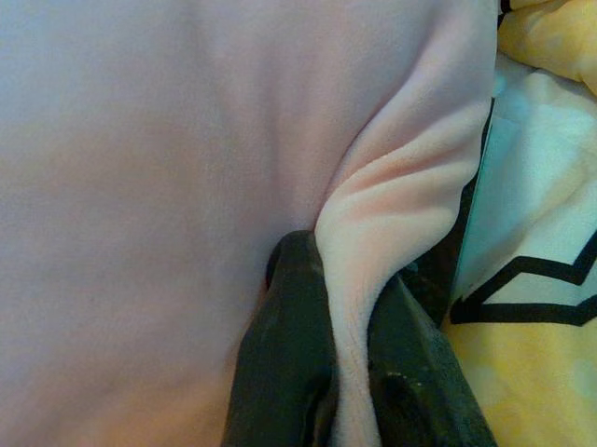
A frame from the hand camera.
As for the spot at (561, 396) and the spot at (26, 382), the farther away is the spot at (561, 396).
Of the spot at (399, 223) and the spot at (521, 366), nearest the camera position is the spot at (399, 223).
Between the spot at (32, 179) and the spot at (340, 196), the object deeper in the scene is the spot at (340, 196).
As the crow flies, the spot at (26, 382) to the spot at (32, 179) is 4cm.
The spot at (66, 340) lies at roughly 7cm from the camera.
